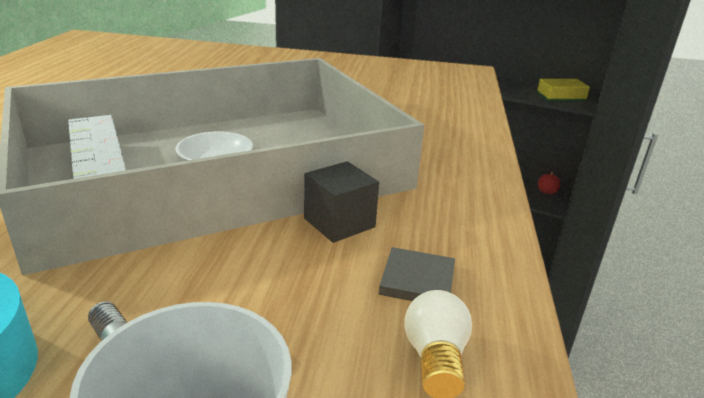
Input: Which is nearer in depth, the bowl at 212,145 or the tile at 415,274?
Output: Between the bowl at 212,145 and the tile at 415,274, the one that comes first in depth is the tile.
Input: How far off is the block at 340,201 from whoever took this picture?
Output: The depth of the block at 340,201 is 0.482 m.
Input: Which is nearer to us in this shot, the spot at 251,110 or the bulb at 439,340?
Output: For the spot at 251,110 versus the bulb at 439,340, closer to the camera is the bulb at 439,340.
